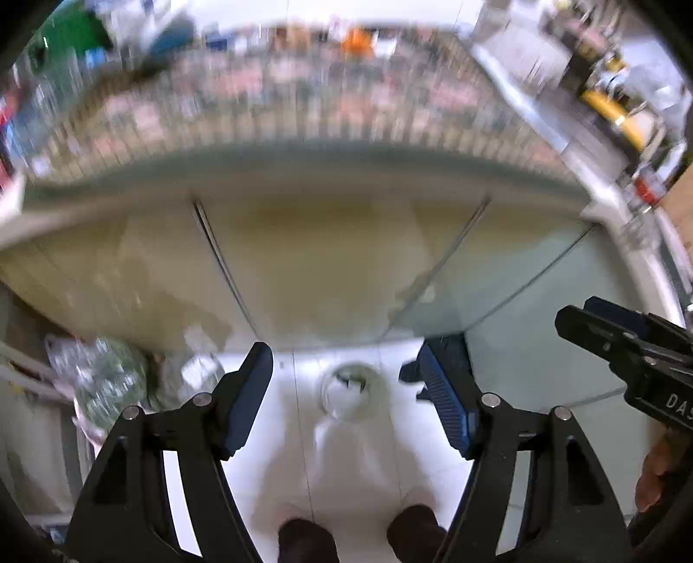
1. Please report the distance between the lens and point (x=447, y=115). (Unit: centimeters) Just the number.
23.4
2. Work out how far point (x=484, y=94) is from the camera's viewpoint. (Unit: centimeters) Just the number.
33.9
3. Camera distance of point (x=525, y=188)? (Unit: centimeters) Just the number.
22.7
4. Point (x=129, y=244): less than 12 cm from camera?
no
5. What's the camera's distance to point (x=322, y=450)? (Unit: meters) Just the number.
0.678
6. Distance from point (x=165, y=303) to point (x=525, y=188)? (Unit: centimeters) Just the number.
56.6
